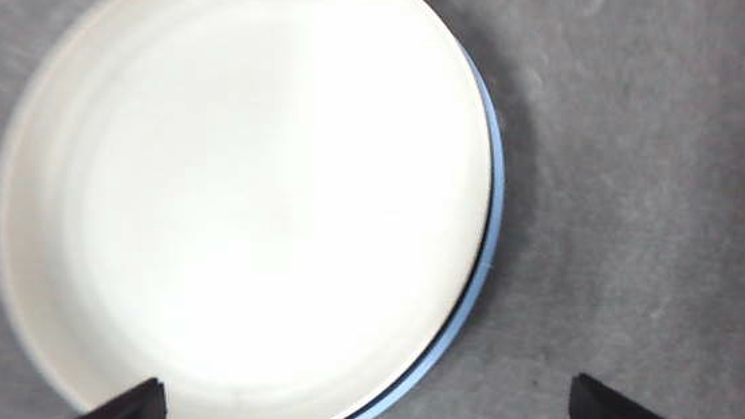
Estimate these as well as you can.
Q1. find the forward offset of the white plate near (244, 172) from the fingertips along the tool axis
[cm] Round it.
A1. 16

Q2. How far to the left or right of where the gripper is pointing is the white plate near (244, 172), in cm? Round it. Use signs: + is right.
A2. -6

